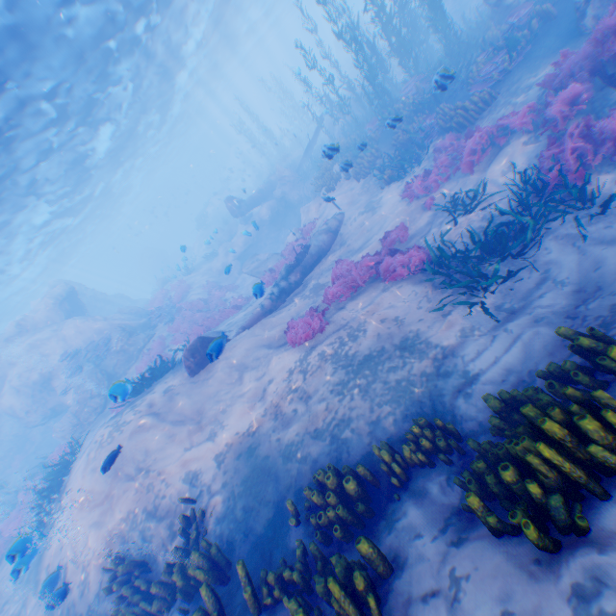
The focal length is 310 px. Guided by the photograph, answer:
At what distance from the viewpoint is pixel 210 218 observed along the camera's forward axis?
1638 inches

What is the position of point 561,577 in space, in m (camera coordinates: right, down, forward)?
(2.03, 2.16, 2.47)

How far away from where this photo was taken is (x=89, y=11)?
12.3 meters

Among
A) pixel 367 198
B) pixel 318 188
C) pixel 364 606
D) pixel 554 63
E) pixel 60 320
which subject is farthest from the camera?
pixel 60 320

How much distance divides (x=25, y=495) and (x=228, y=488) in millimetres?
17349

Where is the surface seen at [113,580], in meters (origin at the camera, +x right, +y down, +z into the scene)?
(-4.58, 6.41, 7.23)

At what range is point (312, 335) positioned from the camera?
9.41 m

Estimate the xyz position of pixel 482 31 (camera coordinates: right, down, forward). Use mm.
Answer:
(8503, -13470, 14992)

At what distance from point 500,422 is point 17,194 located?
26.0 m

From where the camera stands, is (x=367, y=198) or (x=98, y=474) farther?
(x=367, y=198)

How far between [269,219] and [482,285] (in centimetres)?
2221

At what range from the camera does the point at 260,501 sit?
21.1ft

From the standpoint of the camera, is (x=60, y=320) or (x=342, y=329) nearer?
(x=342, y=329)

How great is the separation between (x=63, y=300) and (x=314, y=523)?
27023 mm

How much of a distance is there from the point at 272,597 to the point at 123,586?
444 cm

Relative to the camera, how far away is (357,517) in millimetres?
4777

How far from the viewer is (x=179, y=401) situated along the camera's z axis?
9734mm

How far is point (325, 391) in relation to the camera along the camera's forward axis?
7.52 meters

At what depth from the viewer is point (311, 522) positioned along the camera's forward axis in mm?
5184

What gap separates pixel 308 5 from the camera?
2537 inches

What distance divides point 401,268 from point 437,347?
3.27 metres

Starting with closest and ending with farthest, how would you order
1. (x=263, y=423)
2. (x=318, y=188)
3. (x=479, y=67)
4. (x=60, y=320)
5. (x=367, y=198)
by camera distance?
(x=263, y=423)
(x=479, y=67)
(x=367, y=198)
(x=318, y=188)
(x=60, y=320)

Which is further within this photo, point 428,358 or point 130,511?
point 130,511
